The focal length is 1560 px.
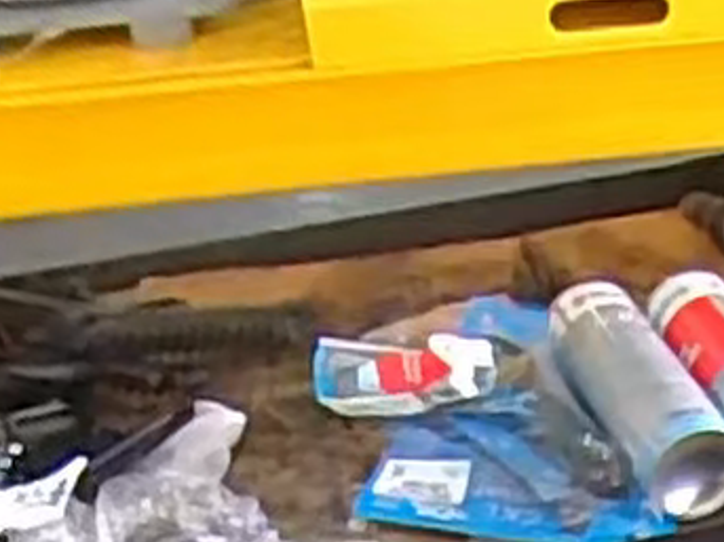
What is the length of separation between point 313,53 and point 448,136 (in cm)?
12.1

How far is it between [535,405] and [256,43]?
1.343 feet

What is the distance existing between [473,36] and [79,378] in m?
0.366

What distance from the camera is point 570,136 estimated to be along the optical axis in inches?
48.93

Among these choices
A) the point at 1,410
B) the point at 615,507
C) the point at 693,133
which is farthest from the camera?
the point at 693,133

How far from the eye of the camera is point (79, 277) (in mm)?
1168

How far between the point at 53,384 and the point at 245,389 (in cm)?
12.5

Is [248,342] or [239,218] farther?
[239,218]

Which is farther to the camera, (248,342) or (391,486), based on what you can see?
(248,342)

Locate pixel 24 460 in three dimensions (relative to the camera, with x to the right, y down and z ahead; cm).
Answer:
(-21.1, 12.2, 104.0)

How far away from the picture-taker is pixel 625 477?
913mm

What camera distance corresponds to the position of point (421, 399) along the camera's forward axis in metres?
0.932

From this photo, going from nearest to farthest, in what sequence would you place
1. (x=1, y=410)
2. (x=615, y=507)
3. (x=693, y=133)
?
(x=615, y=507), (x=1, y=410), (x=693, y=133)

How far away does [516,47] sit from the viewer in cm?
116.3

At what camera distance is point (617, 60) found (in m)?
1.165

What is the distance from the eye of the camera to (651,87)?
1187 millimetres

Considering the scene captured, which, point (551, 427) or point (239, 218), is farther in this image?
point (239, 218)

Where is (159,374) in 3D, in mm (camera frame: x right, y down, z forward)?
(-135, 72, 1105)

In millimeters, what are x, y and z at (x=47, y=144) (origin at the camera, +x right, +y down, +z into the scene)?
(-223, -90, 1205)

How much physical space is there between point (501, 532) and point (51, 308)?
396mm

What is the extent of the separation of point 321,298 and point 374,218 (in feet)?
0.336

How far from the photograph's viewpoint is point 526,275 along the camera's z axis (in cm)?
120.5

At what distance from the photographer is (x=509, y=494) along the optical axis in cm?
94.9
